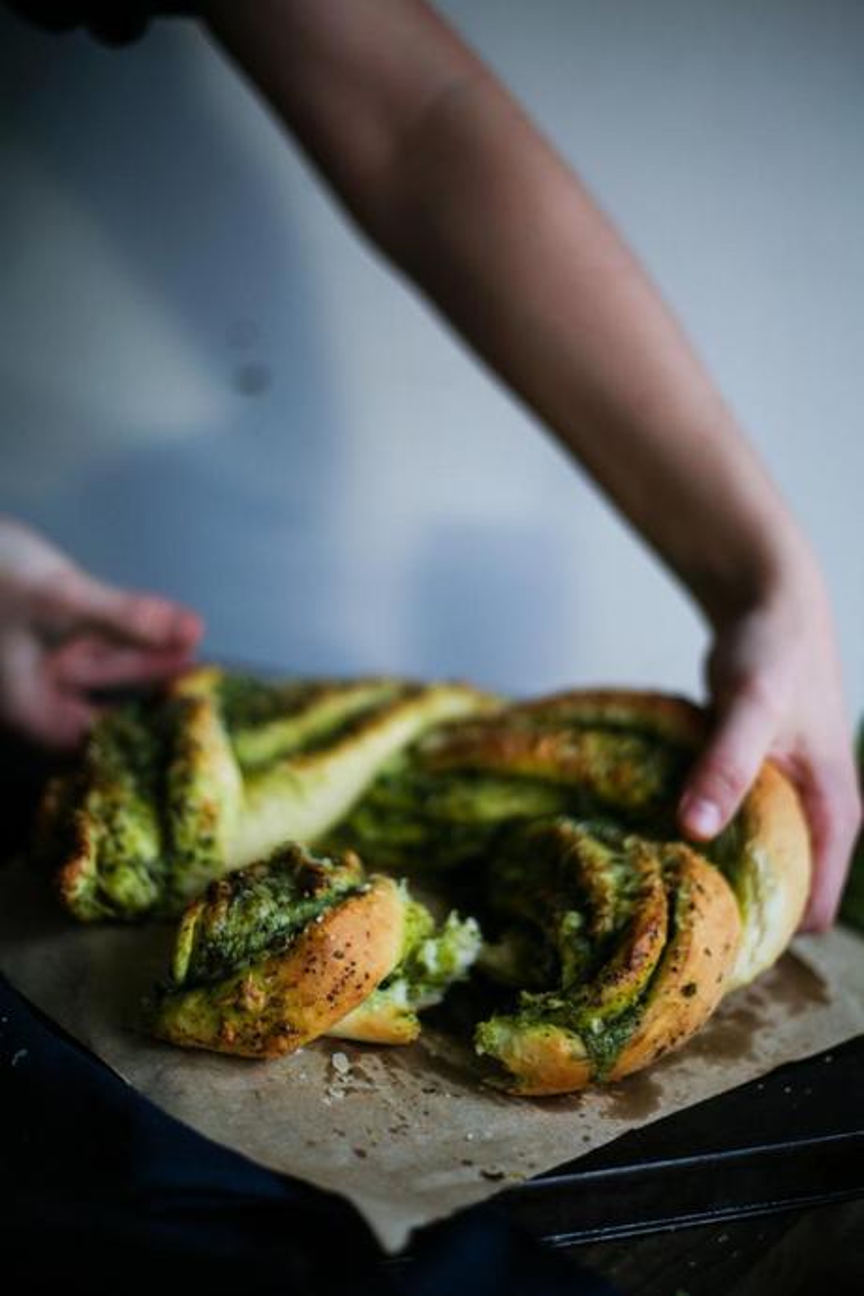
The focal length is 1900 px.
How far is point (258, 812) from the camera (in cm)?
73.2
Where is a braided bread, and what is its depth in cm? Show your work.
Location: (455, 827)
Endpoints: (44, 827), (799, 911)
Apparent span = √((799 - 44)² + (911 - 827)²) = 760 px
Physical span ≈ 28.0 cm
Distance = focal length × physical span / apparent span = 1900 × 28.0 / 760 = 70.0 cm
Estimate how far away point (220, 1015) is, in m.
0.621
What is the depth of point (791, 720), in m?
0.741
